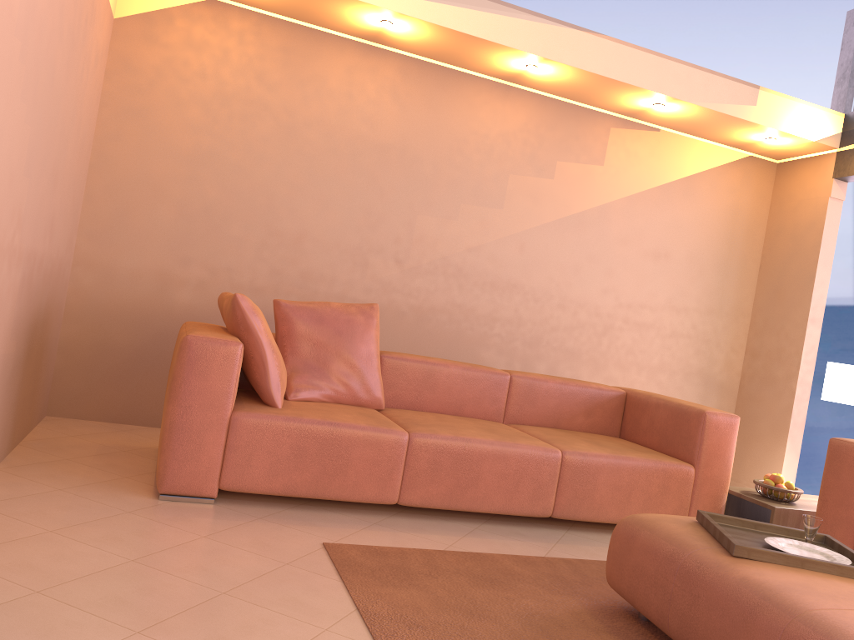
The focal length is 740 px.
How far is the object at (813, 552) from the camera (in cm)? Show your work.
Opposite edges: (764, 539), (851, 561)
Real size ~ 27.3 cm
Size in pixels = sqrt((851 - 764)**2 + (561 - 539)**2) = 90 px
Depth = focal length * real size / size in pixels = 740 * 27.3 / 90 = 224.5 cm
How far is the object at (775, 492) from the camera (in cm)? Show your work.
Opposite edges: (753, 481), (803, 492)
Real size ~ 26.3 cm
Size in pixels = sqrt((803 - 753)**2 + (492 - 481)**2) = 51 px
Depth = focal length * real size / size in pixels = 740 * 26.3 / 51 = 381.6 cm
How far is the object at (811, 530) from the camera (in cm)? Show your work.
Opposite edges: (812, 514), (812, 543)
Real size ~ 9.4 cm
Size in pixels = 543 - 514 = 29 px
Depth = focal length * real size / size in pixels = 740 * 9.4 / 29 = 239.9 cm
